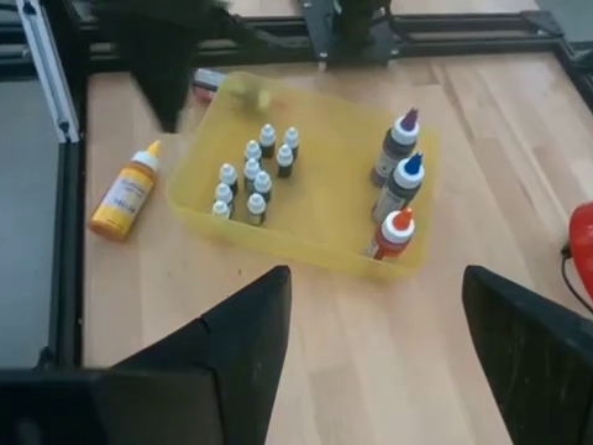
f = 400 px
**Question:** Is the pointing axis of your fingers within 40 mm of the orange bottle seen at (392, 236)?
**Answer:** No

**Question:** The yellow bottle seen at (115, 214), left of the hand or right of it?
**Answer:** left

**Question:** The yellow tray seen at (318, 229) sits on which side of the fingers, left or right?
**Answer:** left

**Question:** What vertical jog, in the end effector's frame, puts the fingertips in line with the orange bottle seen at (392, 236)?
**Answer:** Down by 85 mm

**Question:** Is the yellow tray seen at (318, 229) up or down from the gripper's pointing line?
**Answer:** Down

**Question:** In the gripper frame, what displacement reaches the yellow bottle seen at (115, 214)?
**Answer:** Left by 239 mm, then down by 77 mm, then forward by 273 mm

